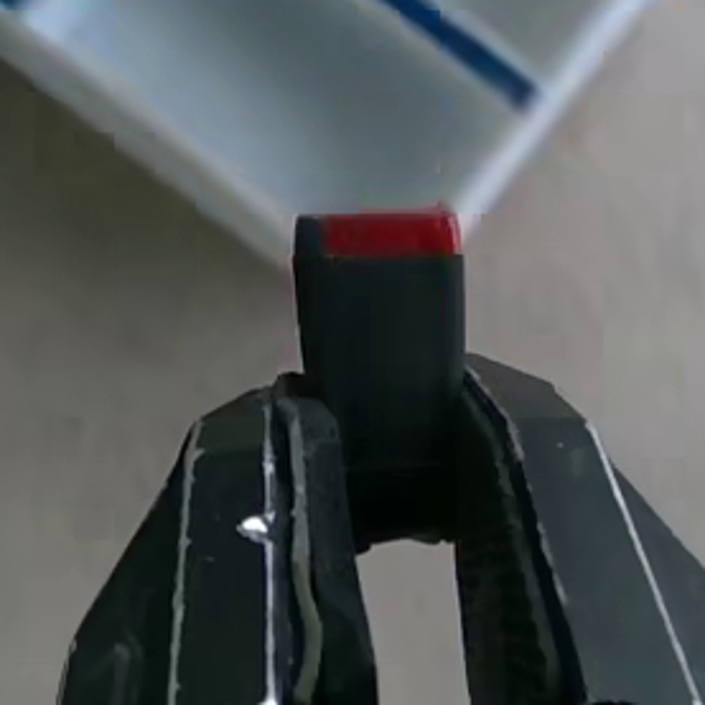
how long is the red marker
Tell me briefly.
=> Measured end to end, the red marker is approximately 29 millimeters.
Does the red marker fit in 26 millimeters of space side to side?
=> Yes.
